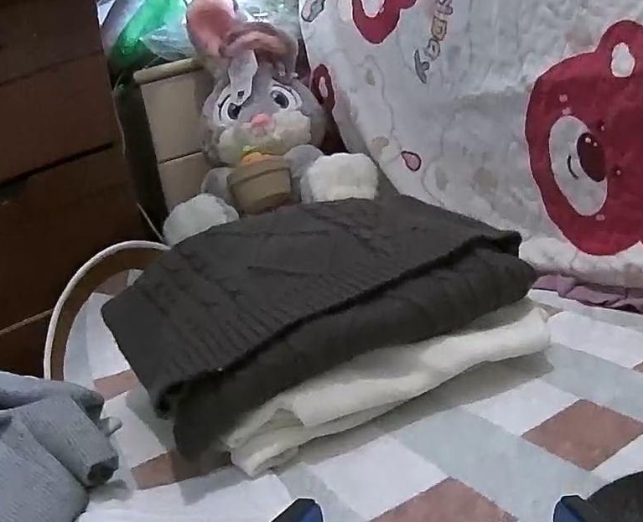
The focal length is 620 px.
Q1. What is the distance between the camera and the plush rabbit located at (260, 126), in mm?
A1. about 937 mm

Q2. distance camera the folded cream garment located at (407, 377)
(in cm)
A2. about 46.4 cm

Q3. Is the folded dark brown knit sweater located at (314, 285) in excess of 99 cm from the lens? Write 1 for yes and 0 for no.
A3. 0

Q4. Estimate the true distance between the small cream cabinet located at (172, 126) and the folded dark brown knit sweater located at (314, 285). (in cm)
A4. about 67.3 cm

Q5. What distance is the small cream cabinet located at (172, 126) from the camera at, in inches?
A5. about 41.8 in

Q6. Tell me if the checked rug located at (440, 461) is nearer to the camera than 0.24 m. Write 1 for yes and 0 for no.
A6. 0

